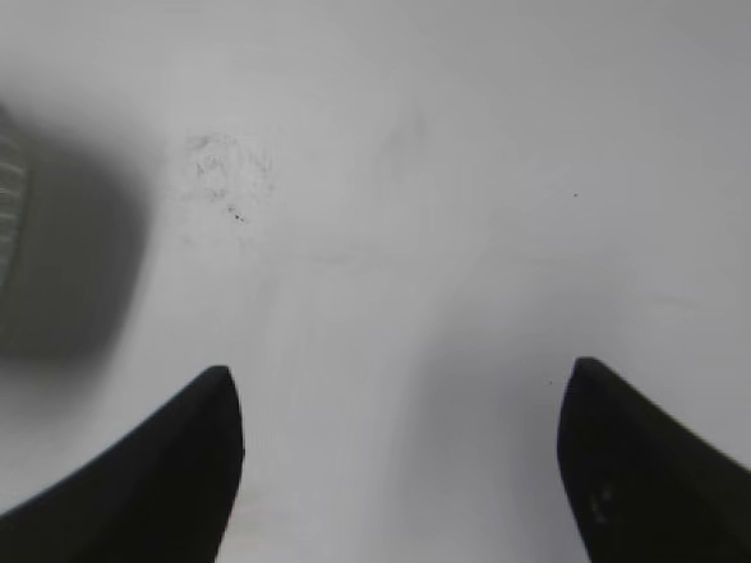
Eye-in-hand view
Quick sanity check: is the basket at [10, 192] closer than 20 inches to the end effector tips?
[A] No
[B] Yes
B
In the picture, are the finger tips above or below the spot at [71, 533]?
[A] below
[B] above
B
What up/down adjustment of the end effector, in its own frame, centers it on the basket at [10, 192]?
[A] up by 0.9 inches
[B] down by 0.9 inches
B
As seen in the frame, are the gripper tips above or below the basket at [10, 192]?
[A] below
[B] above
A
